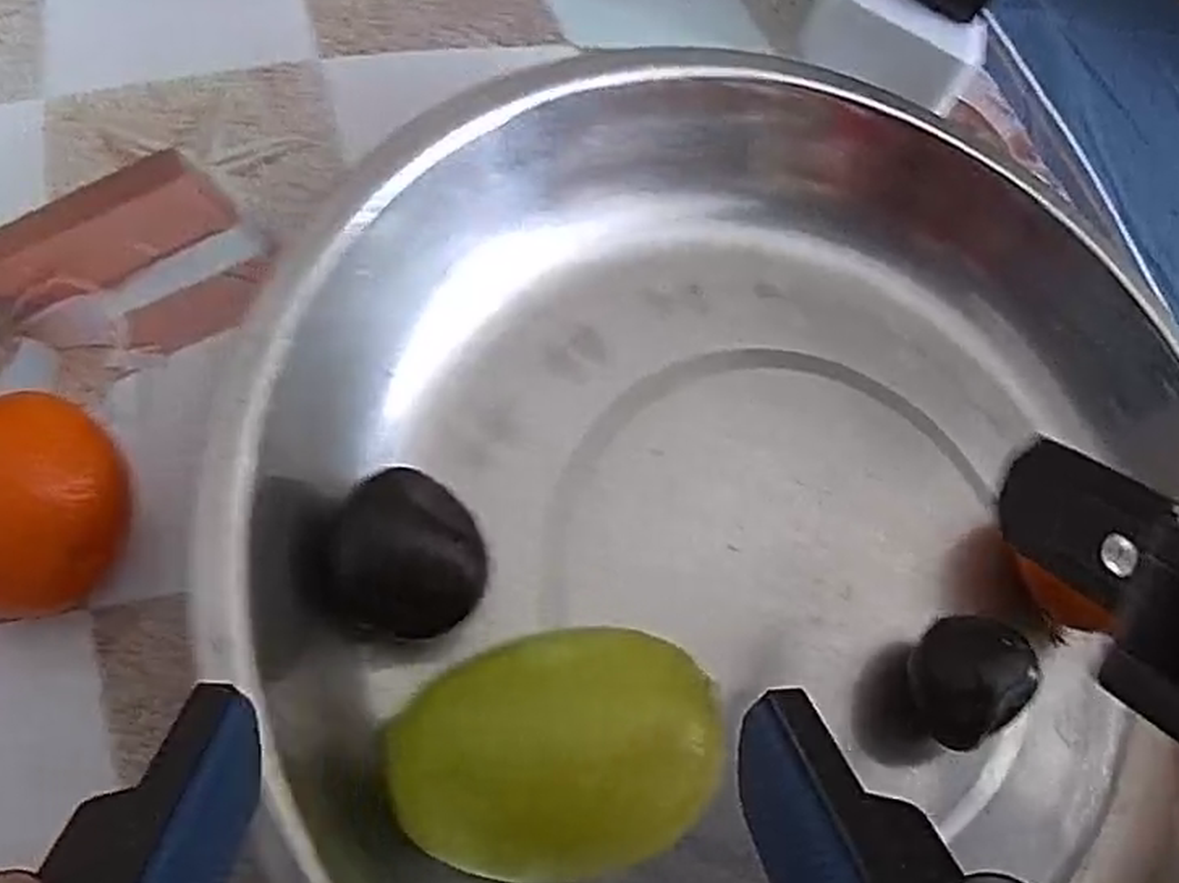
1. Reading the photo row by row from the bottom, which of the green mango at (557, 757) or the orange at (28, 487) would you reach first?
The green mango.
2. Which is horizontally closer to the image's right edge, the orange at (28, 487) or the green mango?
The green mango.
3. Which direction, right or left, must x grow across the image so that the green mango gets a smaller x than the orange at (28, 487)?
Left.
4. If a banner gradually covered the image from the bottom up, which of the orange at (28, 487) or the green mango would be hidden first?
The green mango.
